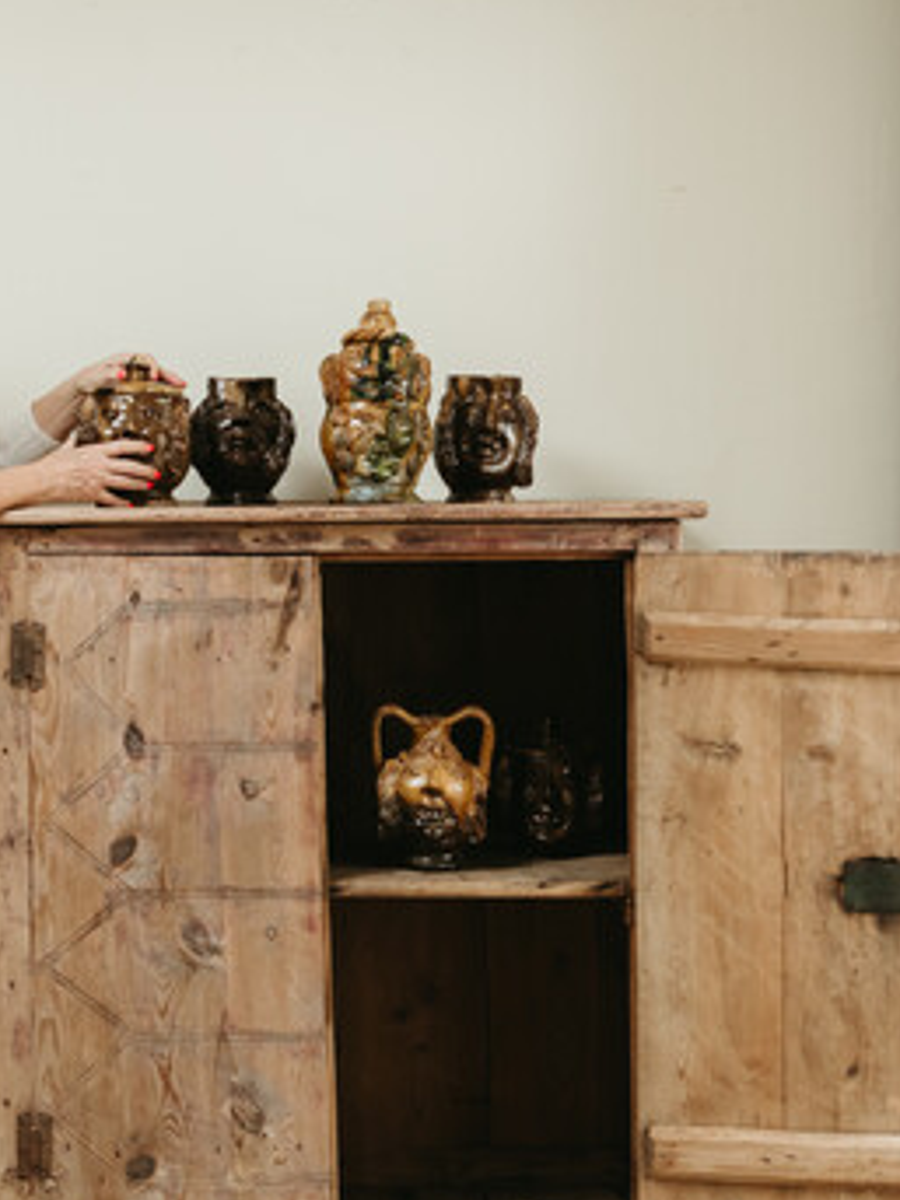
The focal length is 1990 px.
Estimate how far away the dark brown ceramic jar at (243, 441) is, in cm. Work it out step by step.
Endpoints: (243, 377), (243, 505)
Actual size ≈ 18.6 cm
Apparent size = 505 - 377 = 128 px
Depth = focal length * actual size / apparent size = 1990 * 18.6 / 128 = 289.2 cm
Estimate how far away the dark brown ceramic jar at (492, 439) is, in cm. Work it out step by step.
Endpoints: (485, 375), (485, 502)
Actual size ≈ 18.2 cm
Apparent size = 502 - 375 = 127 px
Depth = focal length * actual size / apparent size = 1990 * 18.2 / 127 = 285.2 cm
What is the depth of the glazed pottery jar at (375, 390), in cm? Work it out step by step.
Endpoints: (377, 299), (377, 503)
Actual size ≈ 29.2 cm
Apparent size = 503 - 299 = 204 px
Depth = focal length * actual size / apparent size = 1990 * 29.2 / 204 = 284.8 cm
